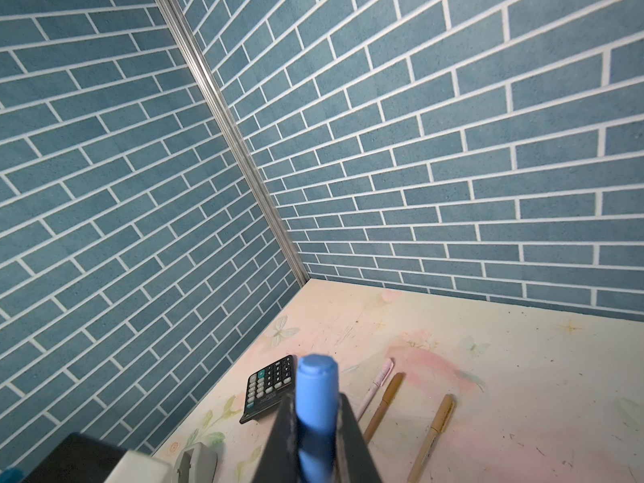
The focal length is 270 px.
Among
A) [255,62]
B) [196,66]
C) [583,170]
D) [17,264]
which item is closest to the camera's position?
[583,170]

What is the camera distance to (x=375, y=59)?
1.542 feet

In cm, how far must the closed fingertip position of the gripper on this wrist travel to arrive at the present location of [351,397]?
48.0

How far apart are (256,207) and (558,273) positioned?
724 millimetres

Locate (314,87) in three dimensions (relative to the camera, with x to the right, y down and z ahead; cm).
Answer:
(-1.5, -29.1, 56.4)

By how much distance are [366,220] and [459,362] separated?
1.097 ft

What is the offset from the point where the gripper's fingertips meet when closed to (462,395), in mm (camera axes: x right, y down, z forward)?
(231, 180, 350)

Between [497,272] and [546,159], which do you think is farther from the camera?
[497,272]

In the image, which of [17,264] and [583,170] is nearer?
[583,170]

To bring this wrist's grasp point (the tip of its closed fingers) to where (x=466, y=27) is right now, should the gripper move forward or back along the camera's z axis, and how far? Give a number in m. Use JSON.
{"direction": "forward", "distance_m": 0.293}

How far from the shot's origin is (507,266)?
52.2 cm

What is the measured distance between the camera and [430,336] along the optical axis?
0.56 m

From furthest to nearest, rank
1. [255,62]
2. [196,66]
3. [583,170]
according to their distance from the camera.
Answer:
[196,66], [255,62], [583,170]

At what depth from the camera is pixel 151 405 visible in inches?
24.49

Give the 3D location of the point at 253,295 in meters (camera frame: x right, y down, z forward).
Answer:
(-0.215, 0.159, 0.834)

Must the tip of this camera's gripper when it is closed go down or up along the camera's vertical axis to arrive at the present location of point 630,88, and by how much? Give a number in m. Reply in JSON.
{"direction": "up", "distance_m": 0.218}

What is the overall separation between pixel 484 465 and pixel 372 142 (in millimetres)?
513

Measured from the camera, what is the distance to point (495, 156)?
0.44 meters

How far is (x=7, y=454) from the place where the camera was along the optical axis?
1.481 feet

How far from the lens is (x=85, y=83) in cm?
54.7

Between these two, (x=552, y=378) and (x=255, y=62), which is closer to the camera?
(x=552, y=378)

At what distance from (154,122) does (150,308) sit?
1.353 feet

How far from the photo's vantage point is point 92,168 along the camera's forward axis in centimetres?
55.2

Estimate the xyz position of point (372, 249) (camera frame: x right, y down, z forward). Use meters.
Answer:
(0.130, 0.022, 0.706)

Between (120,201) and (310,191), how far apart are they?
0.44 meters

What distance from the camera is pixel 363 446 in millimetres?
67

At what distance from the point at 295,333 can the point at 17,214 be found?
0.61m
